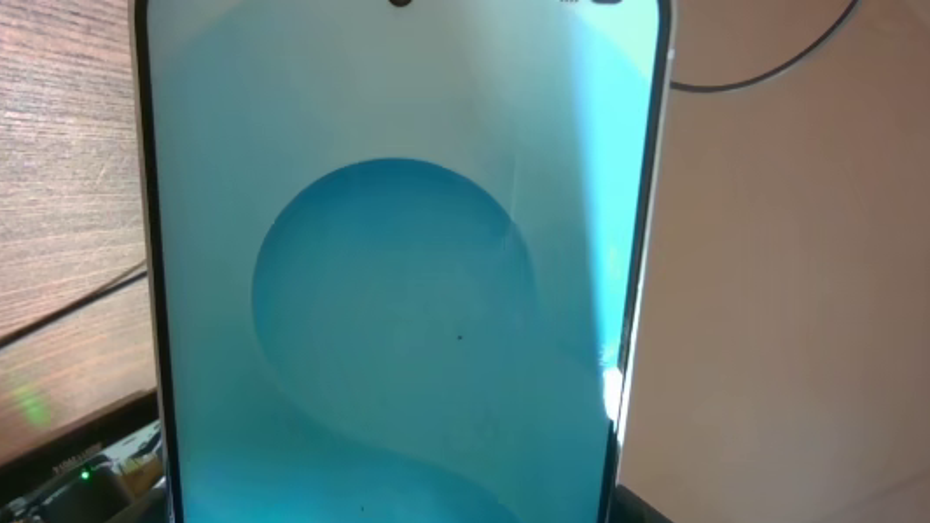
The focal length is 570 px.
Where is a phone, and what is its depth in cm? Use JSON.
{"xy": [399, 146], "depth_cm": 7.8}
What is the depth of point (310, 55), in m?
0.076
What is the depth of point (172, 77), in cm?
7.7
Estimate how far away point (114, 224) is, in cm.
27.0
